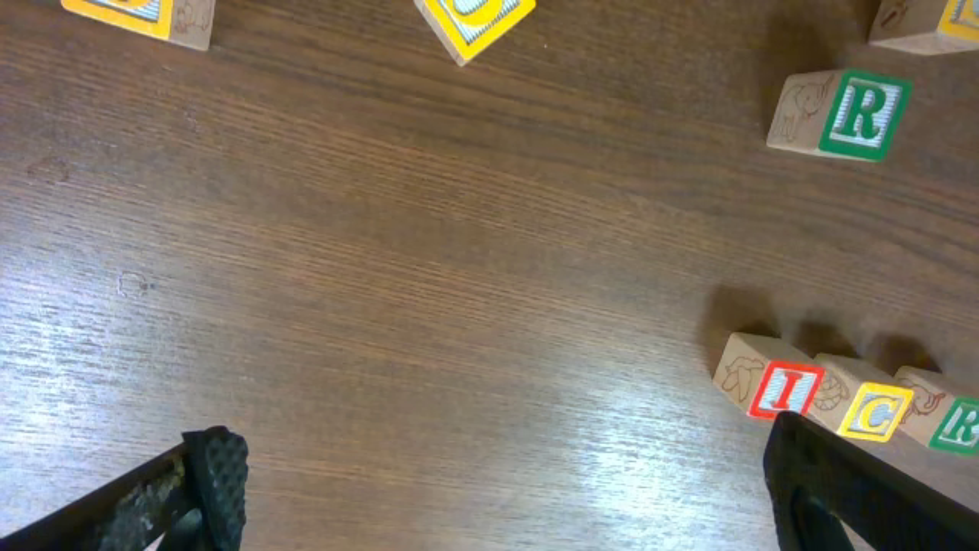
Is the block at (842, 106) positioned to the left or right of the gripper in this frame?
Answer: right
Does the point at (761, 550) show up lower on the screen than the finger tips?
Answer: yes
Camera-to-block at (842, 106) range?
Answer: 18.5 centimeters
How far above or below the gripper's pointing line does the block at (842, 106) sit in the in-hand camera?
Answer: 4.8 centimeters up
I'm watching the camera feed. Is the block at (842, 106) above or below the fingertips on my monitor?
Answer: above
